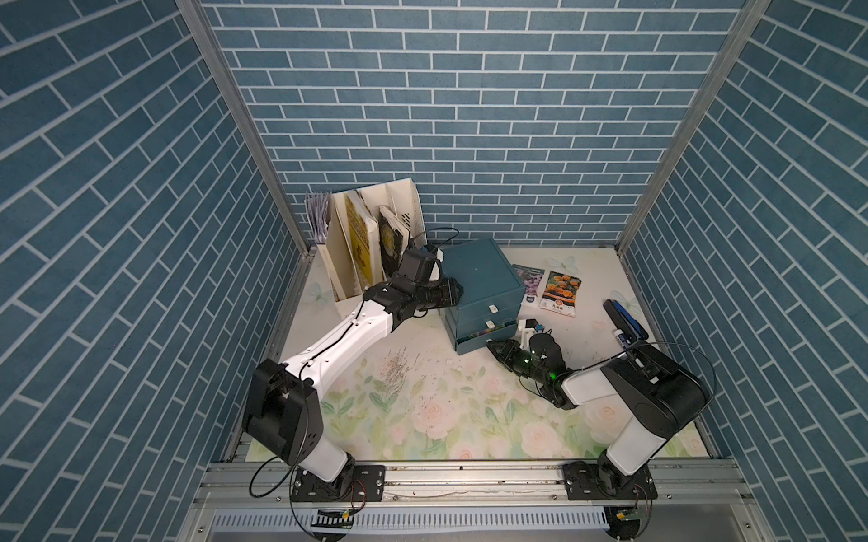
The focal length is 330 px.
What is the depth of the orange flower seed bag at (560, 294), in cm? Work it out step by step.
Physical span ≈ 11.4 cm
Edges: (543, 288), (577, 299)
Span in the image = √((577 − 543)² + (299 − 288)²) = 36 px
Depth = focal length × physical span ÷ span in the image = 330 × 11.4 ÷ 36 = 104.5 cm
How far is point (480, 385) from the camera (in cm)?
90.7
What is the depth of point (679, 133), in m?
0.928
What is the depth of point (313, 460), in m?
0.546
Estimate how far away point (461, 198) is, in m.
1.115
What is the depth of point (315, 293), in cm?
110.7
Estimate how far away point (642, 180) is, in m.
1.071
